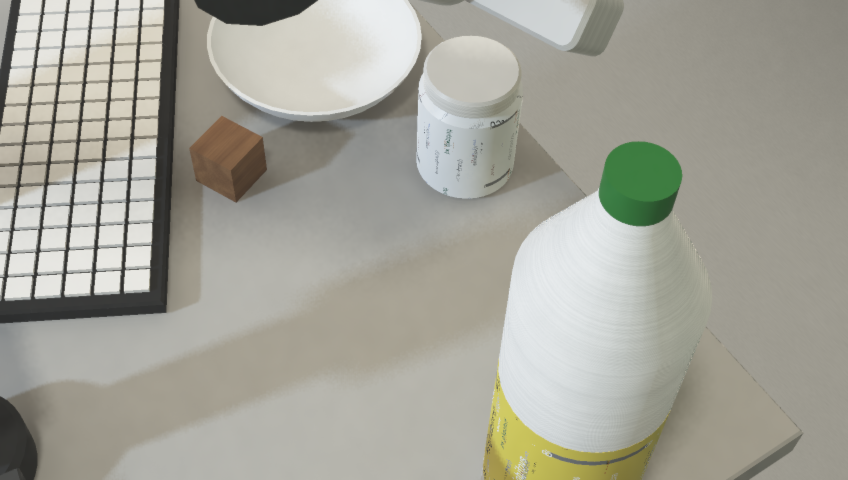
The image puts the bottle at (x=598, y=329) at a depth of 482 mm.
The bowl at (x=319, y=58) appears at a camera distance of 908 mm.
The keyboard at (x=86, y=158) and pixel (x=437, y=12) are 1365 mm apart.
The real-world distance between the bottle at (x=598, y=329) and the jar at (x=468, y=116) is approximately 307 mm.
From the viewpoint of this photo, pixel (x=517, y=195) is 839 mm away.
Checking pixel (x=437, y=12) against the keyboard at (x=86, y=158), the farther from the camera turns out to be pixel (x=437, y=12).
